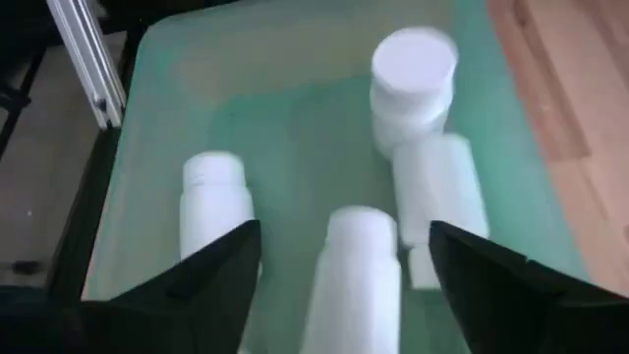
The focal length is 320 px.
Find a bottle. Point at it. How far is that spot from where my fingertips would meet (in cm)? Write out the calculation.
Where the fingertips would meet: pixel (351, 232), depth ≈ 10.9 cm
Bottle: pixel (217, 203), depth ≈ 17.5 cm
Forward = object depth - fingertip depth = 17.5 - 10.9 = 6.6 cm
Right of the fingertips ≈ -6.7 cm
Down from the fingertips ≈ -0.5 cm
Total distance = √(forward² + right² + down²) = √(6.6² + (-6.7)² + (-0.5)²) = 9.4 cm
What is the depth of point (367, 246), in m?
0.123
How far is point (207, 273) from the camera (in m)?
0.069
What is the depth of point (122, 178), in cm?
23.6
